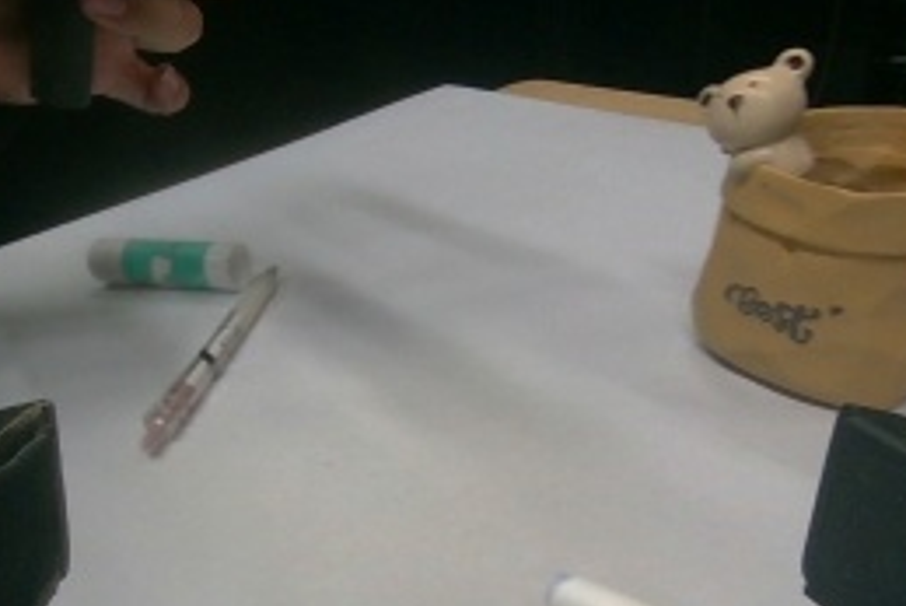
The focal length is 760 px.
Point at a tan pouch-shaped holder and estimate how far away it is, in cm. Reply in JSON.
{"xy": [855, 246], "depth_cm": 21.7}
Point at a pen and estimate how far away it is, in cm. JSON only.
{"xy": [169, 415], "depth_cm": 31.6}
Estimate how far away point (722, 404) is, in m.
0.264
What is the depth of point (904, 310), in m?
0.222
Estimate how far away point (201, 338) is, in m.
0.372
